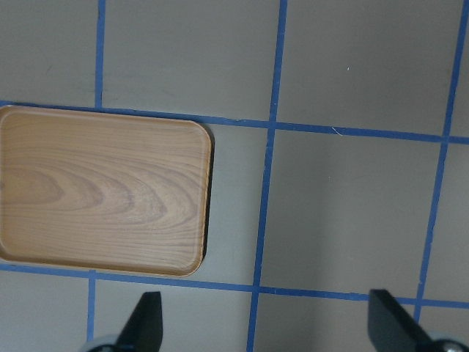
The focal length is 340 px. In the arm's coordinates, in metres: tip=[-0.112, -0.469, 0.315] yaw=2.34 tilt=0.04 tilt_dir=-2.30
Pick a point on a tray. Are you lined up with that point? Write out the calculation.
Tray: pixel (105, 191)
Going straight down, the gripper lands at: (247, 200)
Gap right in the image ≈ -0.204 m
Gap up in the image ≈ 0.018 m
Image right, in the arm's axes = (cos(yaw), sin(yaw)) = (cos(2.34), sin(2.34)) = (-0.696, 0.718)
Image up, in the arm's axes = (-sin(yaw), cos(yaw)) = (-0.718, -0.696)
Move = gap right * image right + gap up * image up = -0.204 * (-0.696, 0.718) + 0.018 * (-0.718, -0.696) = (0.129, -0.159) m
Target = tip + move = (-0.112, -0.469) + (0.129, -0.159) = (0.017, -0.628) m
Distance to move = sqrt(0.129^2 + (-0.159)^2) = 0.205 m
Lined up (within 0.02 m)? 0.205 >= 0.02, so no
